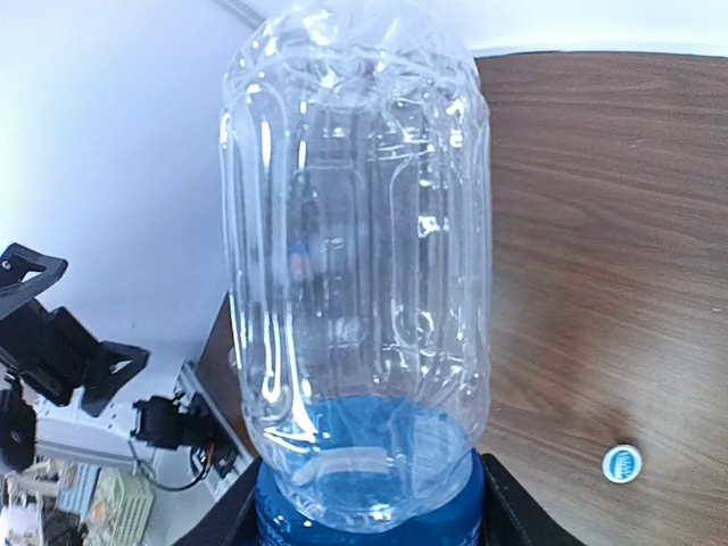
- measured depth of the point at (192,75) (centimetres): 63.5
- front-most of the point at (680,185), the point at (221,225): point at (680,185)
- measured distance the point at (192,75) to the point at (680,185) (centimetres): 79.3
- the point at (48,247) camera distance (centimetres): 52.8
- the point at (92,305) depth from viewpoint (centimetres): 60.7
